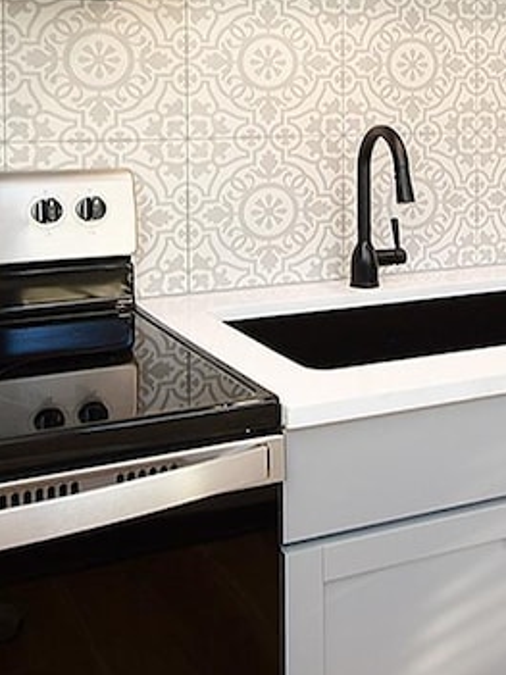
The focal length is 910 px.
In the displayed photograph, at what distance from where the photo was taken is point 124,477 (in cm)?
115

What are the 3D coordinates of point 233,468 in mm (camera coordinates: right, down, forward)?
(-26, 161, 1218)

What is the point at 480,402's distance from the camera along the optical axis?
1.41 m

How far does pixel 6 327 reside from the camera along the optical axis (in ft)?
5.25

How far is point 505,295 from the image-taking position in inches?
81.8

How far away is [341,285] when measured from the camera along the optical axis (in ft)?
6.54

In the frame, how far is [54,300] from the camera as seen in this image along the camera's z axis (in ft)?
5.39

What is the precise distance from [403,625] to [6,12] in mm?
1235

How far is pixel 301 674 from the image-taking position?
1359 mm

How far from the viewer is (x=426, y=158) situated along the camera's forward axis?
6.87 feet

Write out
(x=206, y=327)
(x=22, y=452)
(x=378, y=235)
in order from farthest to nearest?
(x=378, y=235)
(x=206, y=327)
(x=22, y=452)

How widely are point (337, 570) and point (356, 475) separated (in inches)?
5.2

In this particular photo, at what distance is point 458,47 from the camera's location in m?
2.07

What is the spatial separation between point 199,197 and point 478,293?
0.66 metres

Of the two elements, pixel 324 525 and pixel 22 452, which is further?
pixel 324 525

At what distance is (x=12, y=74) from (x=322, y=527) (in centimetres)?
98

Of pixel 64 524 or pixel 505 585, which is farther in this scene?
pixel 505 585

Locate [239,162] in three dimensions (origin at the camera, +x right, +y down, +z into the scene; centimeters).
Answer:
(-3, -37, 189)

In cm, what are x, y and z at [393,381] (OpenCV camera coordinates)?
(20, 6, 134)

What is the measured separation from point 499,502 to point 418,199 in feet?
2.77

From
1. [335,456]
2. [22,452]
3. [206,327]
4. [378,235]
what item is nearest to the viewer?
[22,452]

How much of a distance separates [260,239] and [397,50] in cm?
54

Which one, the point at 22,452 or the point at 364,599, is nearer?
the point at 22,452
